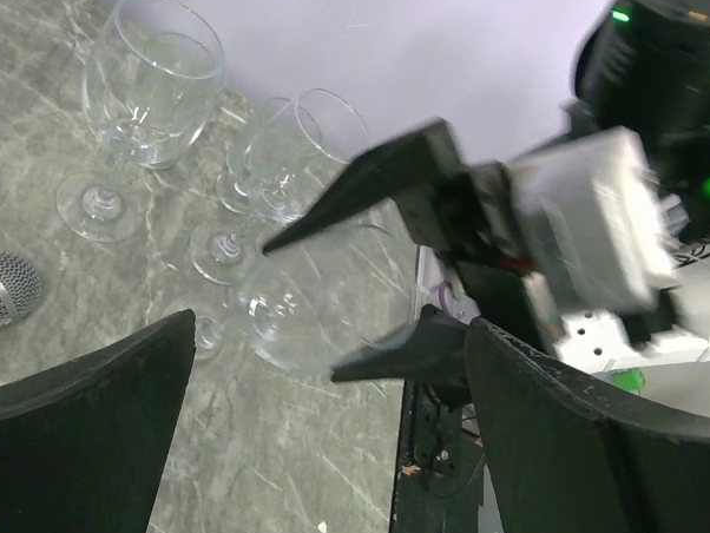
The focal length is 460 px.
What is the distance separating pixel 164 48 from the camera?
1.728 feet

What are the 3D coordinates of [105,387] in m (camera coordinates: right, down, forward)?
(-0.051, 0.025, 0.093)

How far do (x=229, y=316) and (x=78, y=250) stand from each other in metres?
0.136

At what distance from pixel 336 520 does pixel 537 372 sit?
37.3 cm

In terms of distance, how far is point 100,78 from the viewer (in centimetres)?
45.4

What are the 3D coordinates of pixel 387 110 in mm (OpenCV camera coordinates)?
(42, -204, 604)

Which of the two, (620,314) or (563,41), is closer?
(620,314)

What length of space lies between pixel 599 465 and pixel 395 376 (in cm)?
17.2

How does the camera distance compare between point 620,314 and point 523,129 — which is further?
point 523,129

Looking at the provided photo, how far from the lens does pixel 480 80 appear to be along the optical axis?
558 millimetres

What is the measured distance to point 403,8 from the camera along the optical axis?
50.6cm

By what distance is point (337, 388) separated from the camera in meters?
0.465

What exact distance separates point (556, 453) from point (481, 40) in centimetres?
53.5

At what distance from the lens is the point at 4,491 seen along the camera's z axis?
0.066m

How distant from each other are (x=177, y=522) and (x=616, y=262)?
34.4 cm

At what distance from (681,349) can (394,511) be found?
0.973ft

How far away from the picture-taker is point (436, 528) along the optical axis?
46.0cm

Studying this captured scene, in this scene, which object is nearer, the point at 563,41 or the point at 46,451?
the point at 46,451

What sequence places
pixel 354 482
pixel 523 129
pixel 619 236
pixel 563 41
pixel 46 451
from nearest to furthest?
pixel 46 451, pixel 619 236, pixel 354 482, pixel 563 41, pixel 523 129

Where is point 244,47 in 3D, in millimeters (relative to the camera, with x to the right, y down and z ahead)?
(-134, -267, 560)

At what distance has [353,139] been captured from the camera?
0.645 metres

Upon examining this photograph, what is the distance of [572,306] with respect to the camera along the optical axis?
0.132 m

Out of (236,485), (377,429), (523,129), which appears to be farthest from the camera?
(523,129)
